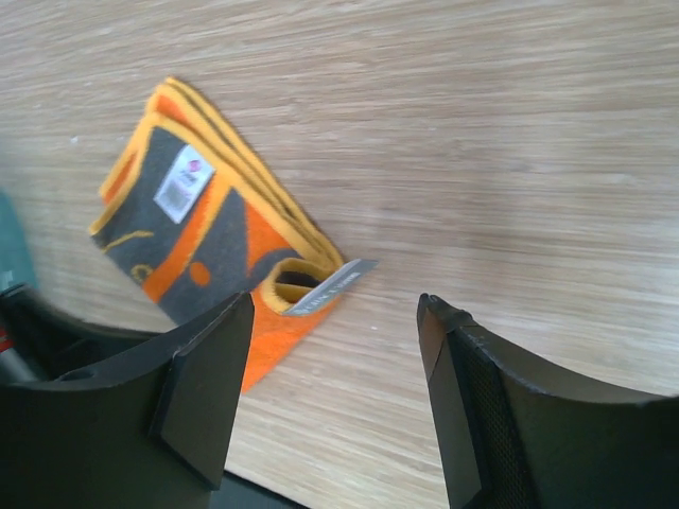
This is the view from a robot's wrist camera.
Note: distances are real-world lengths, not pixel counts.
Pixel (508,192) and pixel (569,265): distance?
roughly 1.8 inches
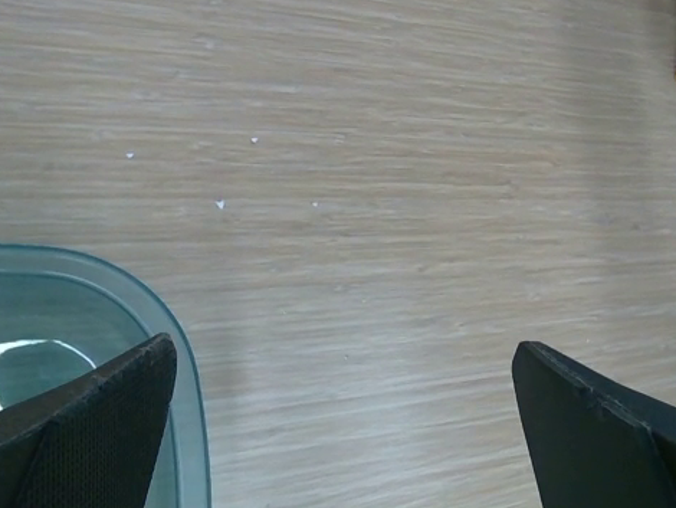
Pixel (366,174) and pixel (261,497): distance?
roughly 9.2 inches
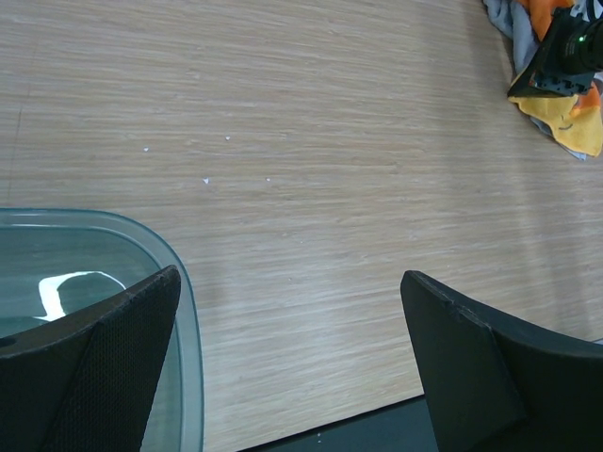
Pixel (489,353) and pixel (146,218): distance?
roughly 12.9 inches
